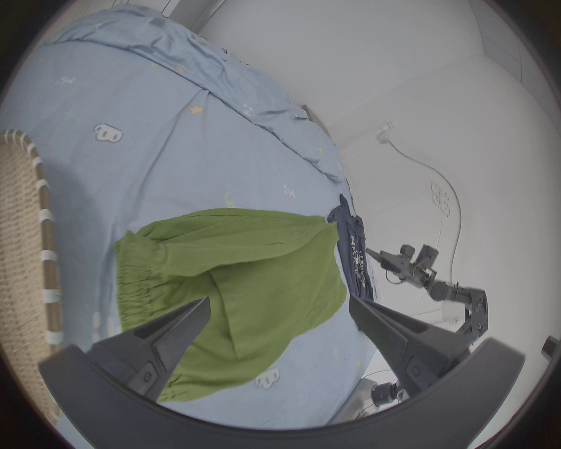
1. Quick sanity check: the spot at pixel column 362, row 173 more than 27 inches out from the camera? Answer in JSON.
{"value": true}
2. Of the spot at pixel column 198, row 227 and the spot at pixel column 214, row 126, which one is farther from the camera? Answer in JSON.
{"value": "spot at pixel column 214, row 126"}
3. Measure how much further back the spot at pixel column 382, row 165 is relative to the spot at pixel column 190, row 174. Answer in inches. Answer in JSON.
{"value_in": 28.1}
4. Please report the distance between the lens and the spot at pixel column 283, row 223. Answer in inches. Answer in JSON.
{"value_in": 13.2}
